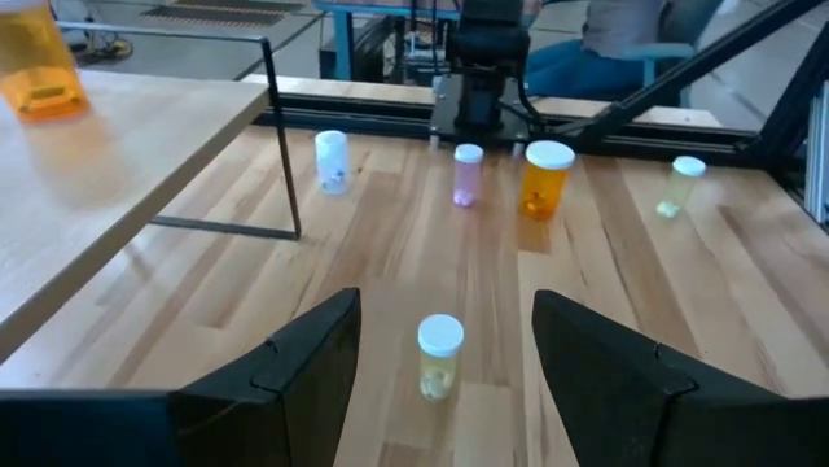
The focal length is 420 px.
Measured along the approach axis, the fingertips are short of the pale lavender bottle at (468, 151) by 32.3 cm.
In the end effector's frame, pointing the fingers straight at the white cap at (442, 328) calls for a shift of 0.4 cm to the right and 8.0 cm down.
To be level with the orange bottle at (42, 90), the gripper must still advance 17.0 cm.
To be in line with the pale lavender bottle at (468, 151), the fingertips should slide 3.9 cm to the right.
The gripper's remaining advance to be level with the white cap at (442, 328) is 11.8 cm.
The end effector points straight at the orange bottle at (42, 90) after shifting 23.8 cm to the left and 5.3 cm up.
